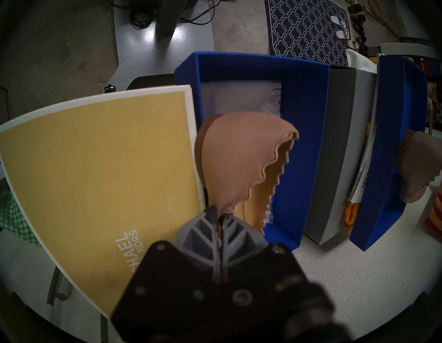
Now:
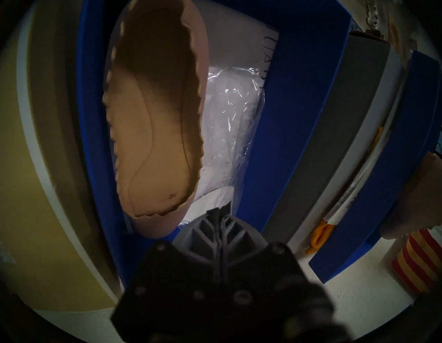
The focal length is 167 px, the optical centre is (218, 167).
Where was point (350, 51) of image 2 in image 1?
[329, 81]
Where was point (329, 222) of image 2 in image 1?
[352, 201]
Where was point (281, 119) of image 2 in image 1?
[295, 140]
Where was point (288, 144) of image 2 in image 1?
[305, 155]
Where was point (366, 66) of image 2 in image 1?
[343, 90]
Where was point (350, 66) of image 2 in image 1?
[332, 93]
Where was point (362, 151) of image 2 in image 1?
[359, 145]
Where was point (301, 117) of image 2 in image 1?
[308, 137]
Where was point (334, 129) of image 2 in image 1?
[333, 137]
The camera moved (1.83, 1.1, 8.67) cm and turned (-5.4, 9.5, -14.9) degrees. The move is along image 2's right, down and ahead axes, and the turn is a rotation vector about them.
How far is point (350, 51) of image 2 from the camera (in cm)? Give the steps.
Same point in image 1: (329, 81)
Lens distortion: too large to triangulate
Estimated depth ≈ 12.1 cm
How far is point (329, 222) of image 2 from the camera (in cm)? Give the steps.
Same point in image 1: (352, 201)
Lens distortion: too large to triangulate
Estimated depth ≈ 18.3 cm
